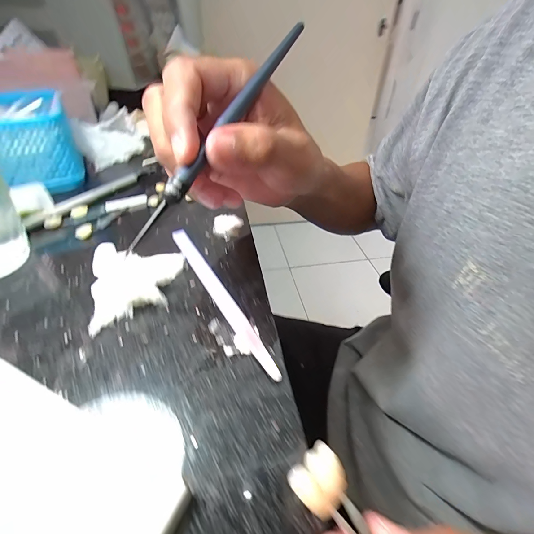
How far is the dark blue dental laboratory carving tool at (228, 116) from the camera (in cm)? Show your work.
Edges: (303, 29), (127, 249)
Real size parallel to the image plane ≈ 13.7 cm
Apparent size = √((303 − 127)² + (249 − 29)²) = 282 px
Focal length ≈ 290 px
Distance from the camera = focal length × real size / apparent size = 290 × 13.7 / 282 = 14.1 cm
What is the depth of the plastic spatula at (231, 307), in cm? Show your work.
Edges: (174, 231), (280, 382)
Real size parallel to the image plane ≈ 11.7 cm
Apparent size = √((280 − 174)² + (382 − 231)²) = 184 px
Distance from the camera = focal length × real size / apparent size = 290 × 11.7 / 184 = 18.4 cm
